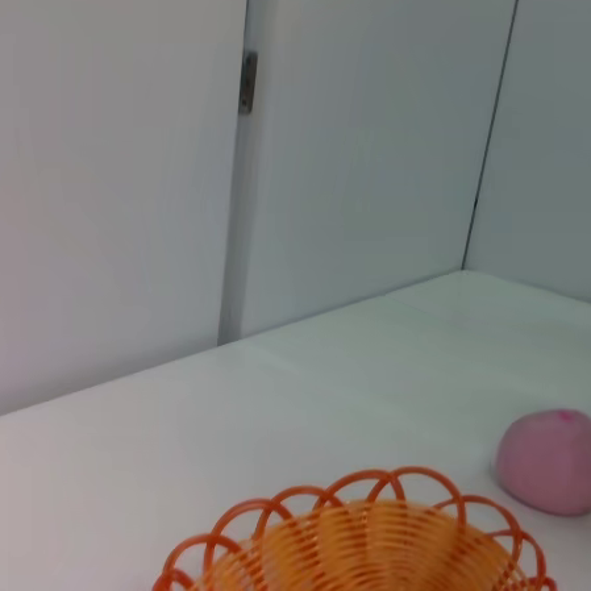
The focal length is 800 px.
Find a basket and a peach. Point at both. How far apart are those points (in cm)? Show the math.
Basket: pixel (361, 544), depth ≈ 36.3 cm
Peach: pixel (556, 460), depth ≈ 43.9 cm
Gap across the image ≈ 10.7 cm
Depth gap = 43.9 - 36.3 = 7.6 cm
Total distance = sqrt(gap across the image^2 + depth gap^2) = sqrt(10.7^2 + 7.6^2) = 13.1 cm
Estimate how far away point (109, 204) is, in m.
0.502
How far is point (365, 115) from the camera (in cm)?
69.3
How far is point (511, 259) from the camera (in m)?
0.923
